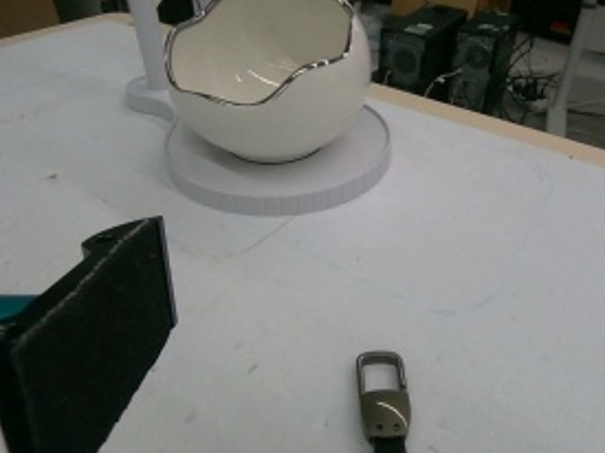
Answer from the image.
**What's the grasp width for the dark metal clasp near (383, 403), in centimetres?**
My estimate is 1.9 cm.

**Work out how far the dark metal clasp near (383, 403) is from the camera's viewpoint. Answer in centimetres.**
The depth is 19.4 cm.

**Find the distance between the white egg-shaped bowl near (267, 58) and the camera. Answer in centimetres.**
It's roughly 36.2 cm from the lens.

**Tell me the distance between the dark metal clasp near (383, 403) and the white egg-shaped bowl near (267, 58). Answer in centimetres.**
26.8 cm

